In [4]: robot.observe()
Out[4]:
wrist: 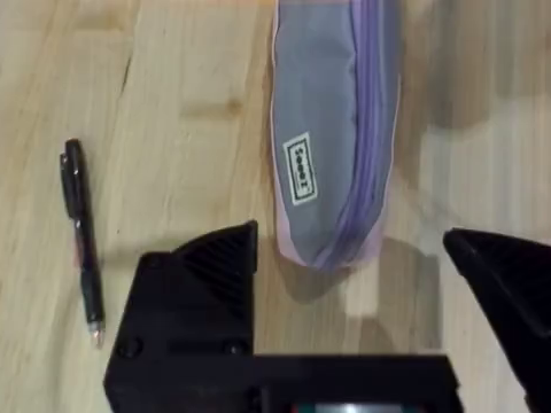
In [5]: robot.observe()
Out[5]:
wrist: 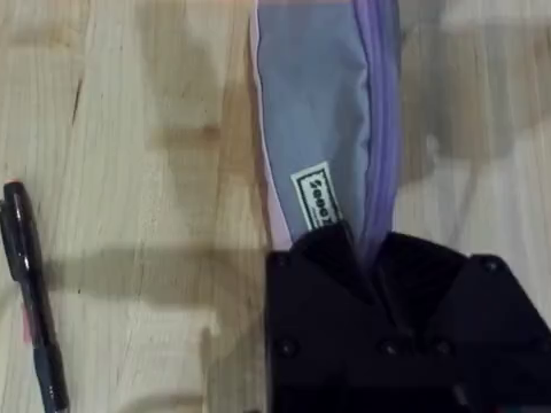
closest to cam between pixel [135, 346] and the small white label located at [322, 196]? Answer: The small white label located at [322, 196].
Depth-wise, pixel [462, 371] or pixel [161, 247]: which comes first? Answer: Pixel [462, 371].
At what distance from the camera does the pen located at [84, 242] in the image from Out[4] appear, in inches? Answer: 11.1 inches.
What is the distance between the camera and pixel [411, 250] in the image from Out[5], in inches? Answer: 6.7 inches.
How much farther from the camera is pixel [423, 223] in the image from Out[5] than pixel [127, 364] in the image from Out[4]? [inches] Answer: 7.4 inches.
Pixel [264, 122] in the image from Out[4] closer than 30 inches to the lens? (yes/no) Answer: Yes.
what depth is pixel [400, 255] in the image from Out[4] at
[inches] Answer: 12.0 inches.
